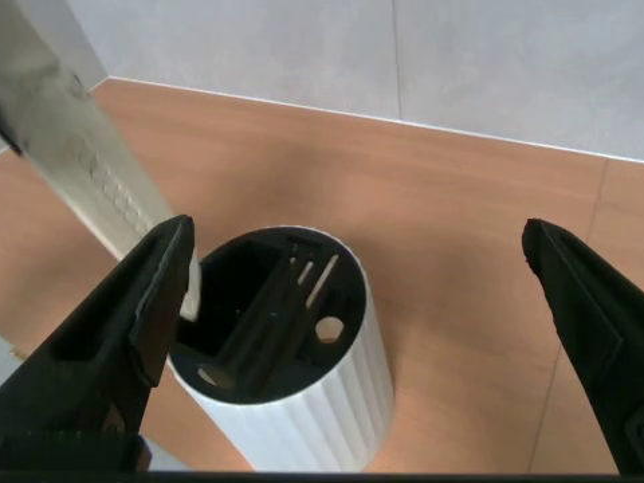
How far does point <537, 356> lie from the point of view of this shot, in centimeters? 47.0 centimeters.
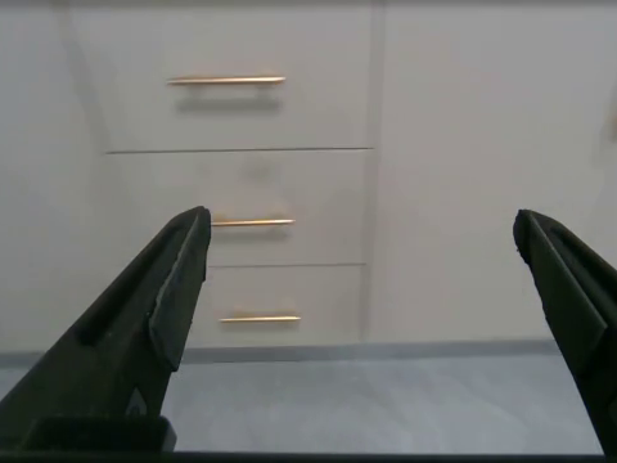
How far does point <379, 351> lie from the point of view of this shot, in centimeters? 100.3 centimeters.
